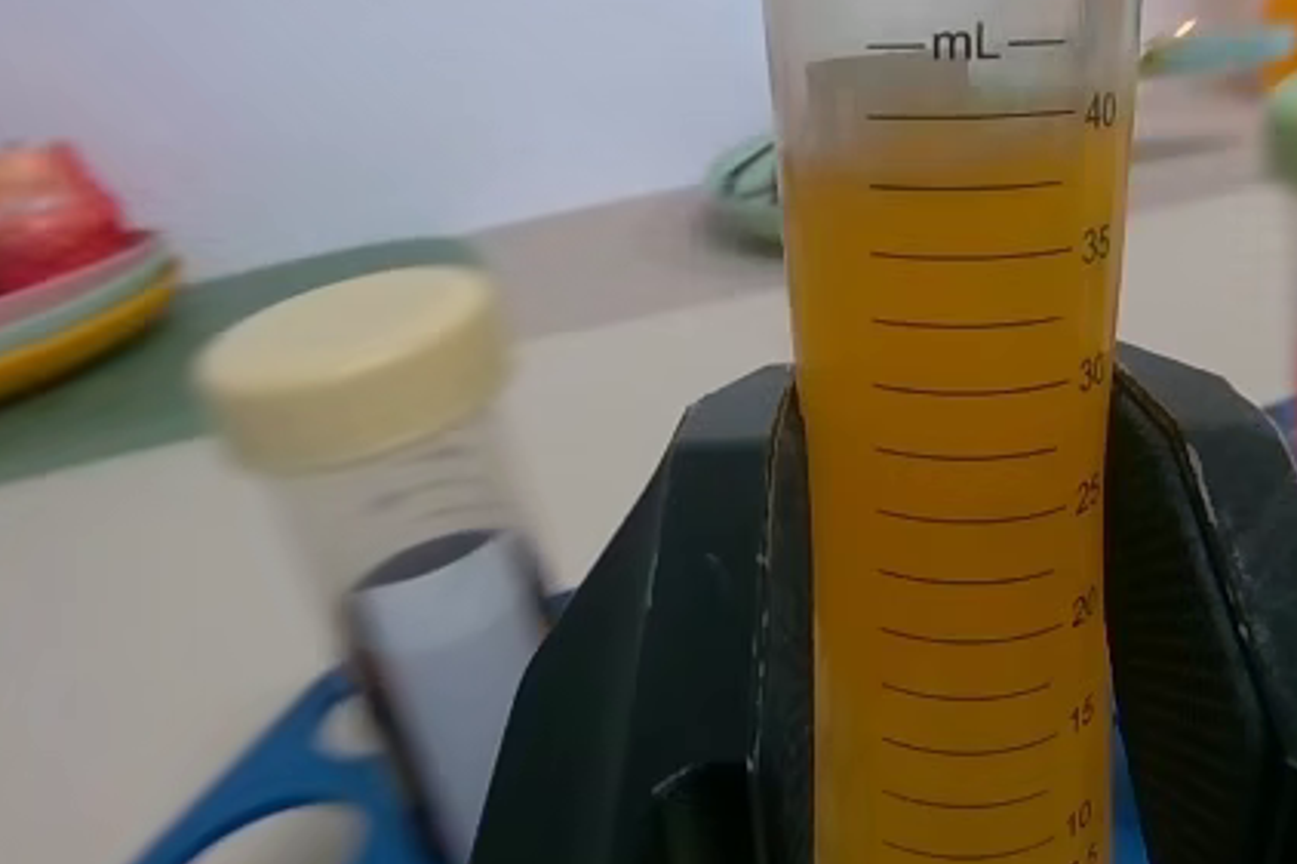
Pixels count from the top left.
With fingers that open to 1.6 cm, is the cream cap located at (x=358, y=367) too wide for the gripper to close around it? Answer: Yes.
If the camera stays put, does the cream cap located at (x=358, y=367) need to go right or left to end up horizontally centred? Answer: Right.
